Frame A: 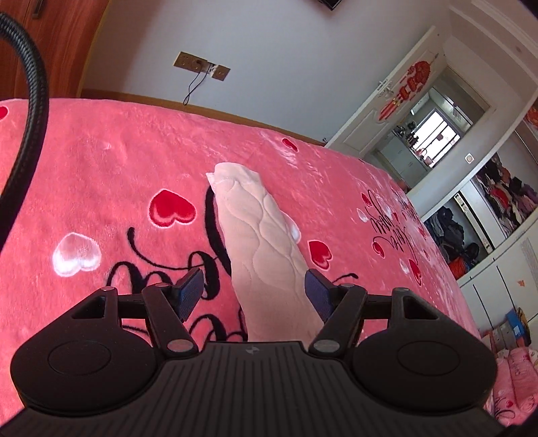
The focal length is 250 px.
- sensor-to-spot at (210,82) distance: 121cm
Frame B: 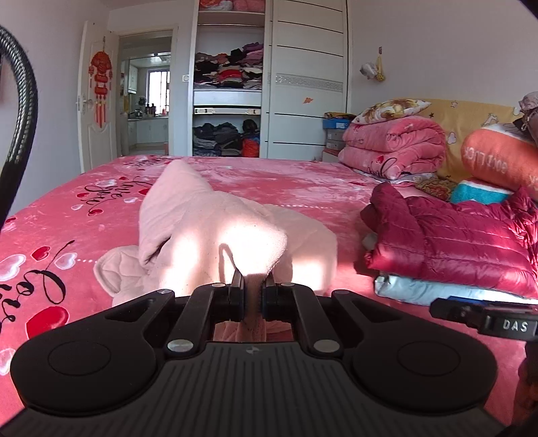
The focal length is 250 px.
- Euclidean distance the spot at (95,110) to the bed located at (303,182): 237cm
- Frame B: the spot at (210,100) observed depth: 222cm
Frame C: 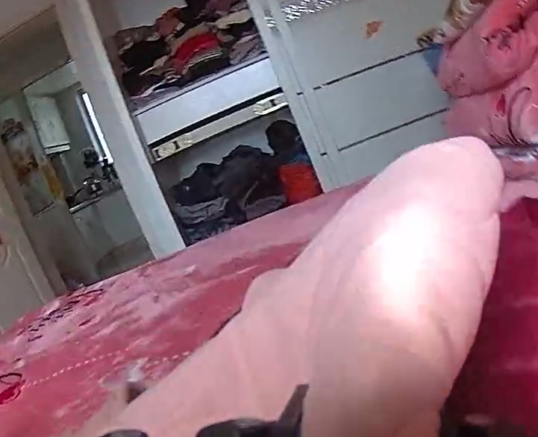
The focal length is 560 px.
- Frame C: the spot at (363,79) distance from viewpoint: 239cm
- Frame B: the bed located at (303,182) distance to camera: 96cm
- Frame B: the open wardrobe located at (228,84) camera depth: 222cm
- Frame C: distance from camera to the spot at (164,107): 252cm
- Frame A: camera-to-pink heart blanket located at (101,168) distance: 22cm
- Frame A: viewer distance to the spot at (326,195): 49cm
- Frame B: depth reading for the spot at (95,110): 207cm
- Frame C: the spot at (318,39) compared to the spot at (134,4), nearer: the spot at (318,39)
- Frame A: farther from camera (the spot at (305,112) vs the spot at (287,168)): the spot at (305,112)
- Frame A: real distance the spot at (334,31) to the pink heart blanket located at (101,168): 161cm
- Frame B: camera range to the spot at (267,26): 193cm
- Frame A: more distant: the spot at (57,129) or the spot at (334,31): the spot at (334,31)
